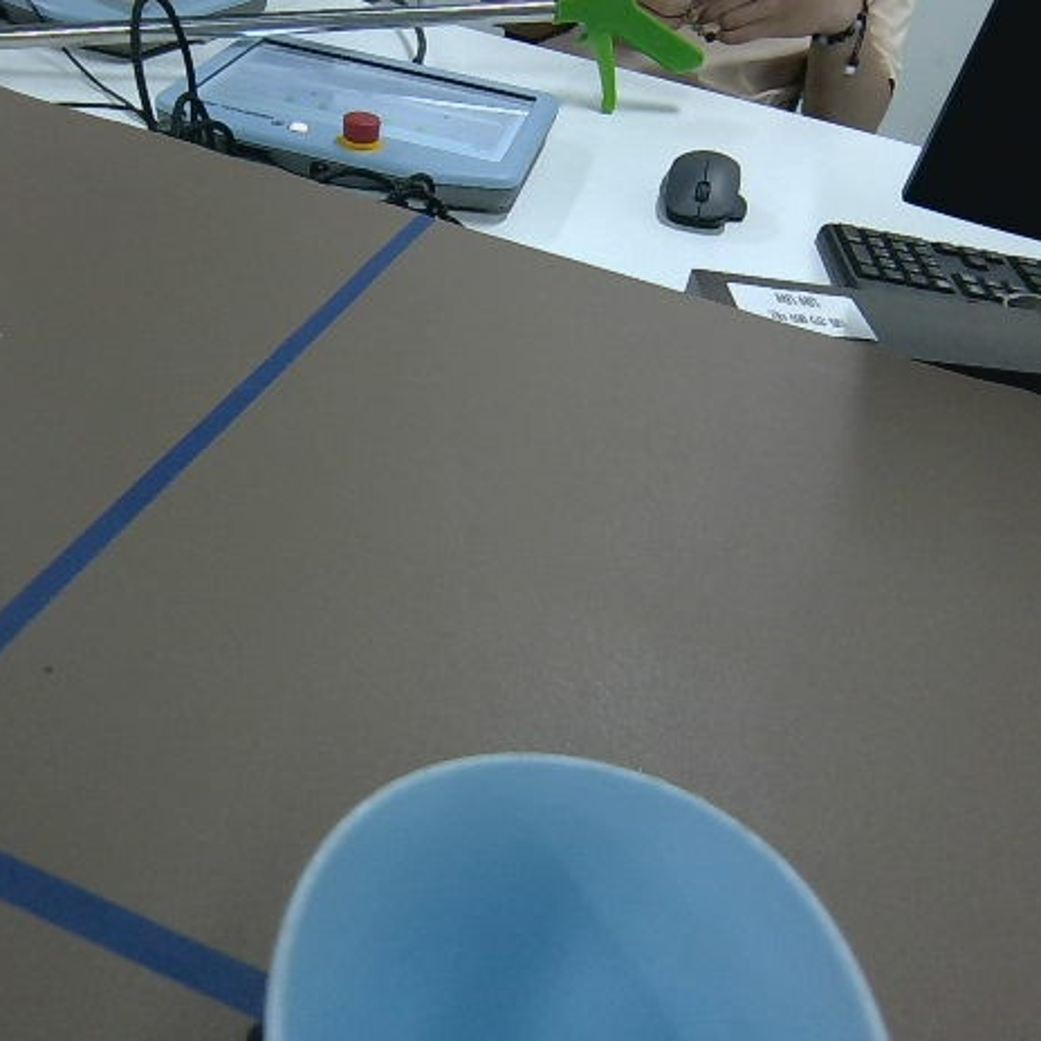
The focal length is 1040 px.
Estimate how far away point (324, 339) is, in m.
0.451
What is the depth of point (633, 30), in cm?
97.8
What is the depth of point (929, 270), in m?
0.786
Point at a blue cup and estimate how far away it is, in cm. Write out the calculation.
Location: (512, 896)
Endpoints: (292, 897), (815, 897)
Apparent size = 815 - 292 = 523 px
True size: about 9.0 cm
Depth = focal length * true size / apparent size = 1040 * 9.0 / 523 = 17.9 cm
